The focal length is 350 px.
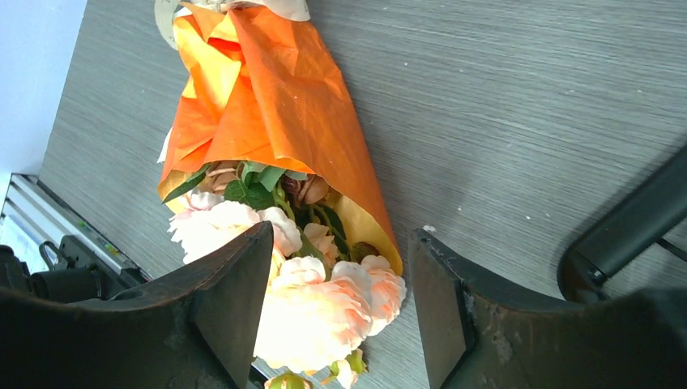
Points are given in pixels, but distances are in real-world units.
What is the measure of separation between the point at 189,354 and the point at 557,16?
0.28 m

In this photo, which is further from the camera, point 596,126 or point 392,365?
point 392,365

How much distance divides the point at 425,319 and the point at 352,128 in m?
0.17

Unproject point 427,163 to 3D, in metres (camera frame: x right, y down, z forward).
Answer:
(0.062, -0.025, 0.266)

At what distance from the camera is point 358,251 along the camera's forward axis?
0.28 metres

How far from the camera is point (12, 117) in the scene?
55.4 cm

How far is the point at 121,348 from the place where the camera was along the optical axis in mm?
52

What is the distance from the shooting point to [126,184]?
43.9 cm

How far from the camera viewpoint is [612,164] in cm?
21.3

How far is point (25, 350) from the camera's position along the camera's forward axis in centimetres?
3.9

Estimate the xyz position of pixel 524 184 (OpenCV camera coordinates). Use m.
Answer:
(0.121, -0.008, 0.235)

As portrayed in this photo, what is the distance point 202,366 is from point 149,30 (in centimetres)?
48.6

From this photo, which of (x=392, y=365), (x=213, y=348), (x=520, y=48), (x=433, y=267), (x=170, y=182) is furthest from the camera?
(x=170, y=182)

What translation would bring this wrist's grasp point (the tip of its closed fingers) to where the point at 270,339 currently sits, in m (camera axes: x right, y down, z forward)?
(-0.038, 0.061, 0.039)

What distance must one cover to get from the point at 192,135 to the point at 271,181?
0.333 ft

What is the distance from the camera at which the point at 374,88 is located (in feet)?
0.95

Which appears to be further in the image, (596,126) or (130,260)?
(130,260)

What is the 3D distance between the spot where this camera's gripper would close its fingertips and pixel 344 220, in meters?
0.14

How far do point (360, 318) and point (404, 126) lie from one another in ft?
0.50

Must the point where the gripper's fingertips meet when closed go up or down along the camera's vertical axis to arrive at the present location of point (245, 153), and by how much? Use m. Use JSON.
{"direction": "up", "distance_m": 0.046}

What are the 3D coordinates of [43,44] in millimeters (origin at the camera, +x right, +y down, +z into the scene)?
(-476, -238, 547)

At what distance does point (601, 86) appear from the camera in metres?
0.22

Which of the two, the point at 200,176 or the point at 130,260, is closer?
the point at 200,176

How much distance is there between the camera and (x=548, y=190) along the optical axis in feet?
0.75

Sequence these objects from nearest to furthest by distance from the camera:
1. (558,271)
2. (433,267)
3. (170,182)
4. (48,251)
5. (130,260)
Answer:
(433,267)
(558,271)
(170,182)
(130,260)
(48,251)

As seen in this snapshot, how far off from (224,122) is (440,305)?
21.8 cm

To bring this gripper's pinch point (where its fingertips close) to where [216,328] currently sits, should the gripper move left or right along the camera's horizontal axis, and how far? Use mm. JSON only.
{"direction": "left", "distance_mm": 29}
